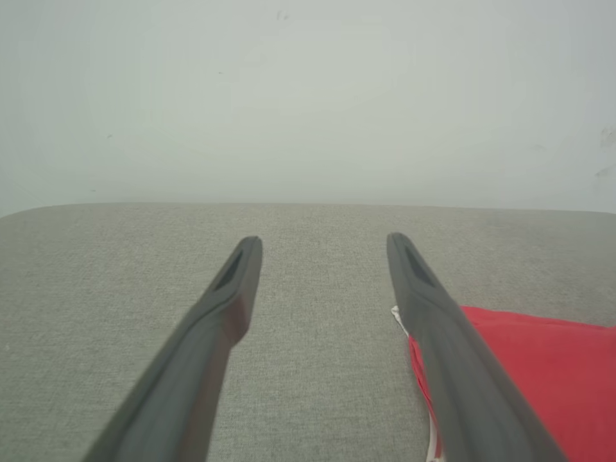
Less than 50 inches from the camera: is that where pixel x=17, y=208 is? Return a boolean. true
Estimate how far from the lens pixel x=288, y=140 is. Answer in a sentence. That's 24.0 inches.
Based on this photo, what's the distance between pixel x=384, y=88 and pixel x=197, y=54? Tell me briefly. Best guess: 12.9 inches.
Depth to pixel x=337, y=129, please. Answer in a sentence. It's roughly 23.5 inches from the lens.
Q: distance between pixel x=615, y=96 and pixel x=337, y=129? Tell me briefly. 23.3 inches
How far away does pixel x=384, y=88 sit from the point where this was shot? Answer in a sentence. The depth is 22.0 inches.
